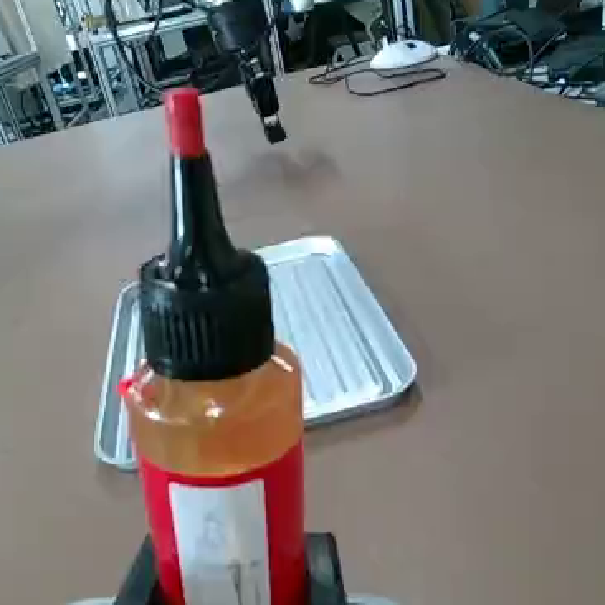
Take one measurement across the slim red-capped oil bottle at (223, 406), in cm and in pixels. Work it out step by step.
Actual size ≈ 3.0 cm
Edge pixels: (130, 411), (302, 403)
Apparent size = √((302 - 130)² + (411 - 403)²) = 172 px
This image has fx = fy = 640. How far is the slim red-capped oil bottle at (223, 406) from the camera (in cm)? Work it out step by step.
Distance = focal length · actual size / apparent size = 640 · 3.0 / 172 = 11.2 cm
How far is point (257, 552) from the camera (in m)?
0.115
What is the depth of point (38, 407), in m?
0.454
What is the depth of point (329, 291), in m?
0.505
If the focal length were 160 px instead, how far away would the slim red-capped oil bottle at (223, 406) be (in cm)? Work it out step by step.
Distance = focal length · actual size / apparent size = 160 · 3.0 / 172 = 2.8 cm
